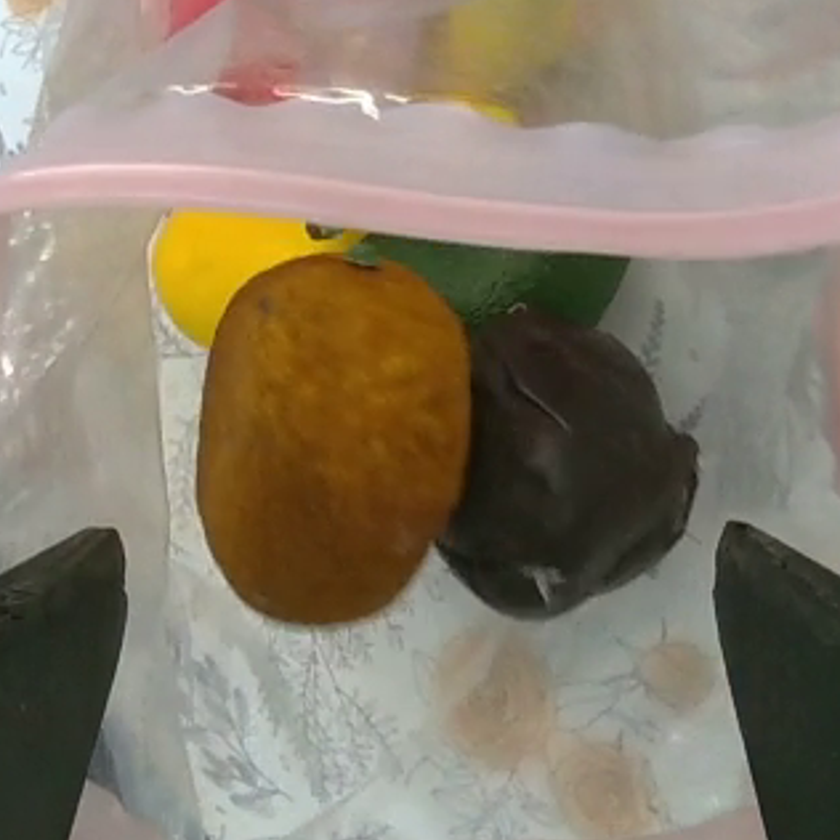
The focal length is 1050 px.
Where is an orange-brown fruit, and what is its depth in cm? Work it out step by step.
Pixel: (336, 381)
Edge pixels: (319, 622), (349, 262)
Apparent span = √((349 - 319)² + (622 - 262)²) = 361 px
Real span ≈ 6.3 cm
Distance from the camera = focal length · real span / apparent span = 1050 · 6.3 / 361 = 18.3 cm
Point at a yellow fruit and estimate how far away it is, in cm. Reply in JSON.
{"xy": [206, 251], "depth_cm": 27.8}
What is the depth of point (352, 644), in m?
0.327
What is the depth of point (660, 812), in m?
0.266
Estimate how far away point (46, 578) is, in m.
0.121
